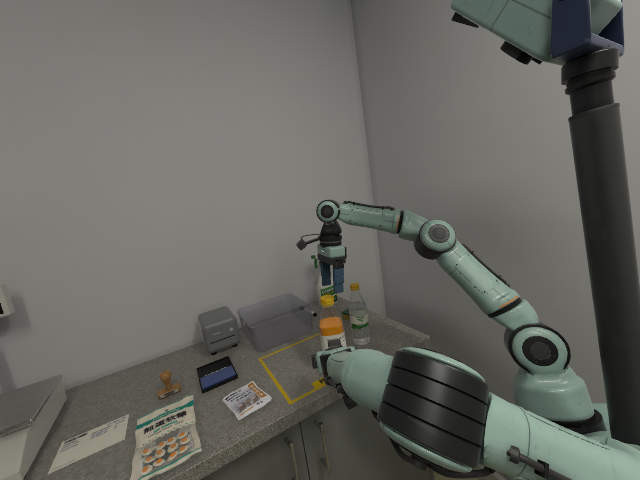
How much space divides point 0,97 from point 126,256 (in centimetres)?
59.0

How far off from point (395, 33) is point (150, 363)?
5.687 feet

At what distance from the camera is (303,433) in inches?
30.51

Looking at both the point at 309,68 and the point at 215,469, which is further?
the point at 309,68

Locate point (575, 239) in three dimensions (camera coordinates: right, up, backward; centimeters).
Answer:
(78.3, 0.2, -84.0)

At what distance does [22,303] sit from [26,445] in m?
0.47

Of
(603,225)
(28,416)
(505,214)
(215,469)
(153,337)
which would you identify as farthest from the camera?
(153,337)

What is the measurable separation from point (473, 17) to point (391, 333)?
90.7cm

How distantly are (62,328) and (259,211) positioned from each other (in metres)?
0.81

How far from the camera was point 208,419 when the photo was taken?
2.374 feet

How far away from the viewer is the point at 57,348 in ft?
3.10

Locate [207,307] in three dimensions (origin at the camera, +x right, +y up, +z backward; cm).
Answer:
(-48.3, -29.0, -117.8)

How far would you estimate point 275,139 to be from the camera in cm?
128.1

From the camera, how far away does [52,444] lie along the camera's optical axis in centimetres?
71.7

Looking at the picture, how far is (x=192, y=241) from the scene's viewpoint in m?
1.13

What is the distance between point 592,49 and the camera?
1.161ft

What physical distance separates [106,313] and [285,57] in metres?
1.31

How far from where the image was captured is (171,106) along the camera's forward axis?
3.497 feet

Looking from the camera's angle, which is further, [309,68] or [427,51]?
[309,68]

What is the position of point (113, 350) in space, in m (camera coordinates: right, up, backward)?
(-0.770, -0.412, -1.023)

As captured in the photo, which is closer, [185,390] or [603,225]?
[603,225]

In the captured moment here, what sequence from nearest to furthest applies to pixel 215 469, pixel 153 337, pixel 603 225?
pixel 603 225, pixel 215 469, pixel 153 337

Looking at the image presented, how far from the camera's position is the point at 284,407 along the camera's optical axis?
0.73 m
